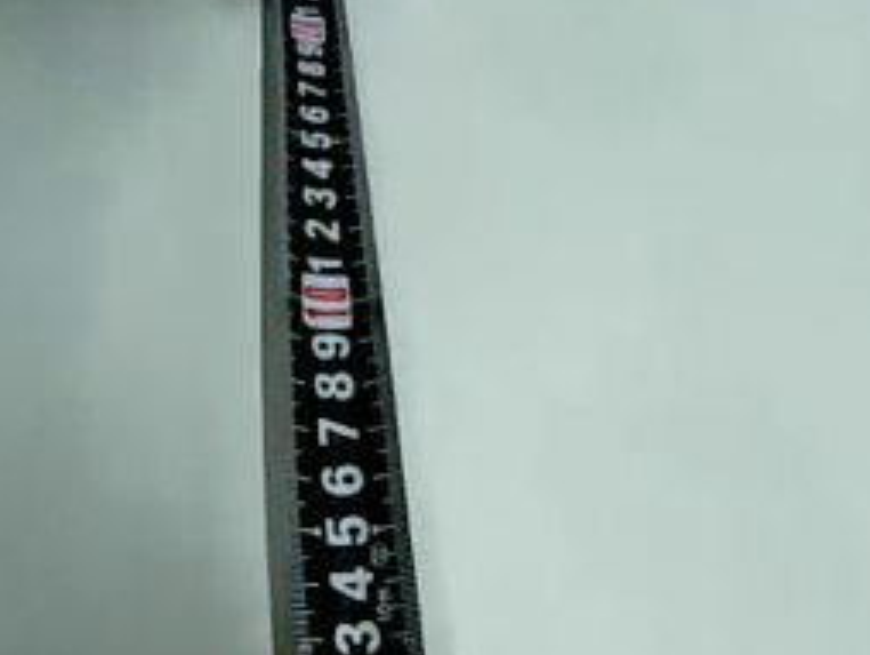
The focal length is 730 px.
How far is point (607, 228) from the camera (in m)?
0.172
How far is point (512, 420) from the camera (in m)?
0.152
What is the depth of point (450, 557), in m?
0.141
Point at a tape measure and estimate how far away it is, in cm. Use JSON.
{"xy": [354, 649], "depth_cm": 12.3}
